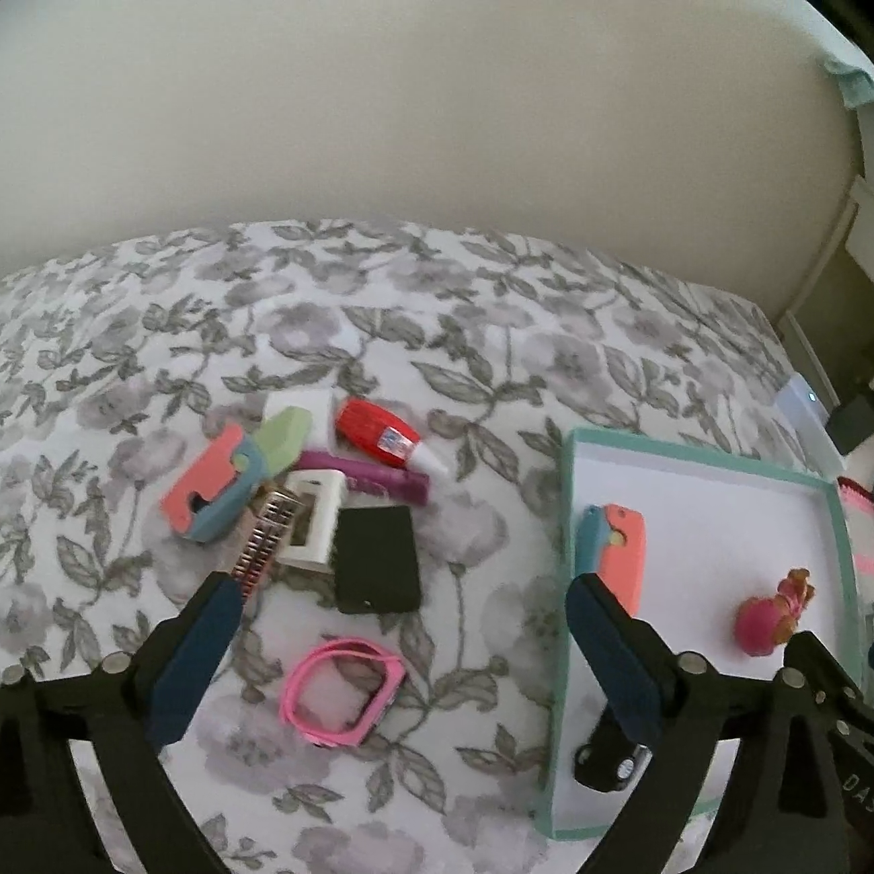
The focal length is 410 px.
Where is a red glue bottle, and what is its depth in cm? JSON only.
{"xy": [378, 432], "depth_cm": 24.5}
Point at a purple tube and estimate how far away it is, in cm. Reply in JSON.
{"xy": [370, 477], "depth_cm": 23.4}
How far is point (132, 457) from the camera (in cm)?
25.6
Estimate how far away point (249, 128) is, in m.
0.339
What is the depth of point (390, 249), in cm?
37.5
